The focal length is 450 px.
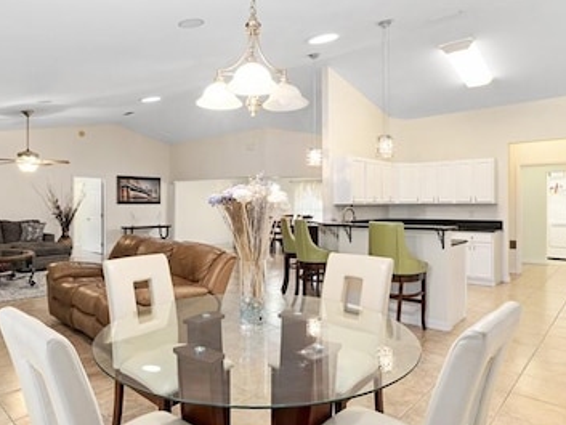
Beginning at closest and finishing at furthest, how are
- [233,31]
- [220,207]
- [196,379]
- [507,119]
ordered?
[196,379] < [220,207] < [233,31] < [507,119]

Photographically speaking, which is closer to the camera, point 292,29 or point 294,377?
point 294,377

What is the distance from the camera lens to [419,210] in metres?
7.69

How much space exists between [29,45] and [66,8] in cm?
76

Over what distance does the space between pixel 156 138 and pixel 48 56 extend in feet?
23.0

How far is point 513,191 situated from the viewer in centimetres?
750

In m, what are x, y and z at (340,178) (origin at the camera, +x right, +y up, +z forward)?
(0.76, 0.46, 6.14)

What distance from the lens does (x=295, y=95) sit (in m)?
2.67

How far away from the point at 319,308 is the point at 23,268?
5.60 meters

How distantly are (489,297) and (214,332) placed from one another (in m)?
4.90

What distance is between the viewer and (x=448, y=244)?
4.51 meters

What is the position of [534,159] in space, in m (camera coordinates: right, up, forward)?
(4.63, 0.99, 8.65)

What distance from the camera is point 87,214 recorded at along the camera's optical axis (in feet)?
34.9

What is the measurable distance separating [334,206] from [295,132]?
3.34 meters

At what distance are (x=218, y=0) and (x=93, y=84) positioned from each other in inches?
100

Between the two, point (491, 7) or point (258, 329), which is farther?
point (491, 7)

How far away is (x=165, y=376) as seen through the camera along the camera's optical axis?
5.32 ft

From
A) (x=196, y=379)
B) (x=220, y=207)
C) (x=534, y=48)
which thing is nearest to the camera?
(x=196, y=379)

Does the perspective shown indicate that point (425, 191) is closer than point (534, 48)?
No

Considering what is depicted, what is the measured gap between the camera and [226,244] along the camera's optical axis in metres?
11.3

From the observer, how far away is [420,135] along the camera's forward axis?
757 centimetres

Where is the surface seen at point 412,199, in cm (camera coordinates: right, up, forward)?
(209, 22, 745)

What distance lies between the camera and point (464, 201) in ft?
23.1
